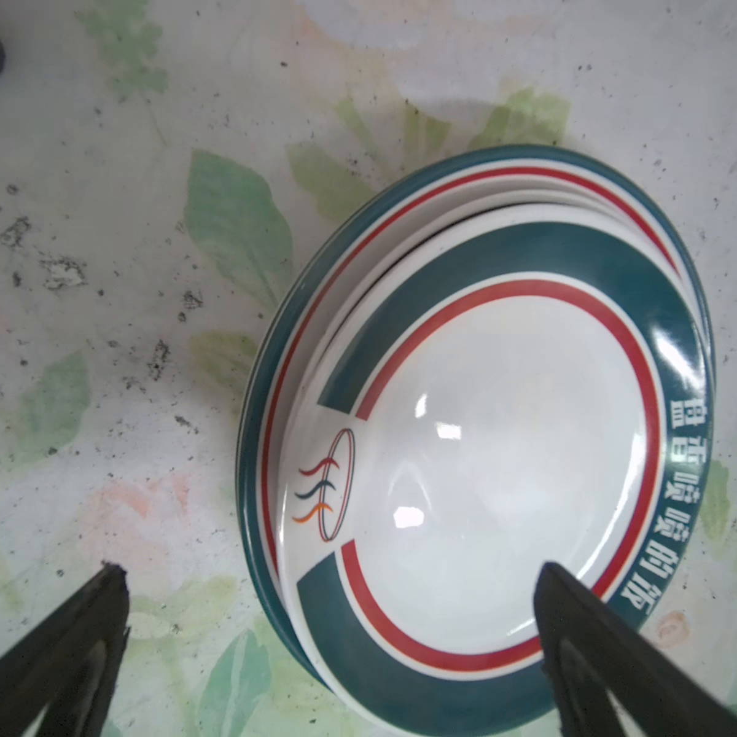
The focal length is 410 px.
> Give the distance from the end effector fingertips to the glossy round teal-rimmed plate at (432, 193).
[a] 6.3 centimetres
[b] 10.5 centimetres
[b] 10.5 centimetres
